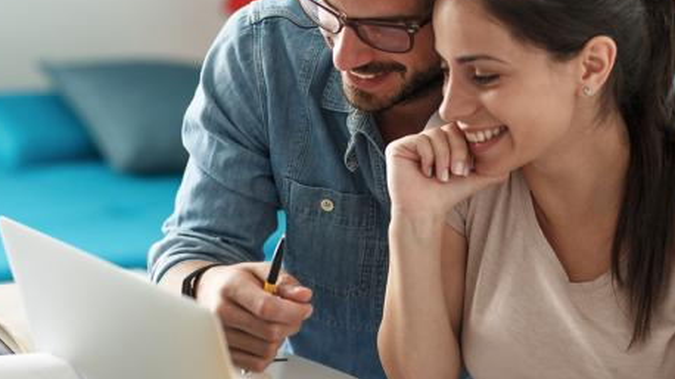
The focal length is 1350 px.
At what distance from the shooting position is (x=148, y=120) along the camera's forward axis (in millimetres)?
3304

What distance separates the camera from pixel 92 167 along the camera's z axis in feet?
11.1

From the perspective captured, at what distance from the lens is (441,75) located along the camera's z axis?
4.96 ft

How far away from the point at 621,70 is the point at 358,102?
31 cm

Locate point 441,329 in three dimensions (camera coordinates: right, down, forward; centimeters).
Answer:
(11, 15, 143)

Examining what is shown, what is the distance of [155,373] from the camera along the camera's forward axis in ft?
3.44

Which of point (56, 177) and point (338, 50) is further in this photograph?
point (56, 177)

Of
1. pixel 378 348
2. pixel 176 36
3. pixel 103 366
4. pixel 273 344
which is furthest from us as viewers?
pixel 176 36

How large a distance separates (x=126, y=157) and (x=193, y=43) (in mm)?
989

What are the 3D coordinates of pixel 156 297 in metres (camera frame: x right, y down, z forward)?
(-0.13, 0.08, 0.99)

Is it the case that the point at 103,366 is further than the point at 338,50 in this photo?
No

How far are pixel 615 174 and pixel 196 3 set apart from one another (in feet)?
9.37

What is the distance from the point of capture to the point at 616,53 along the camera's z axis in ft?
4.40

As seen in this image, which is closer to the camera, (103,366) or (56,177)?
(103,366)

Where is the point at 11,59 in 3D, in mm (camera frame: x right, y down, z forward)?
(-941, -374, 3886)

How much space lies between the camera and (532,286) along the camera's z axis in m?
1.44

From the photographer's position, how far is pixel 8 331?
1.33 metres

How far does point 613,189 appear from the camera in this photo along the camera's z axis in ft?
4.67

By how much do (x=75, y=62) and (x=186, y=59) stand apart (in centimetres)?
55

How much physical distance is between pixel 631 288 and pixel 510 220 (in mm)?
154

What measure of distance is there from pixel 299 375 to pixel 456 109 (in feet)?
1.07

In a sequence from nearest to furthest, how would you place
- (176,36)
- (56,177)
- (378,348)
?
(378,348) < (56,177) < (176,36)

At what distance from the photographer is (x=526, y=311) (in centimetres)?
143
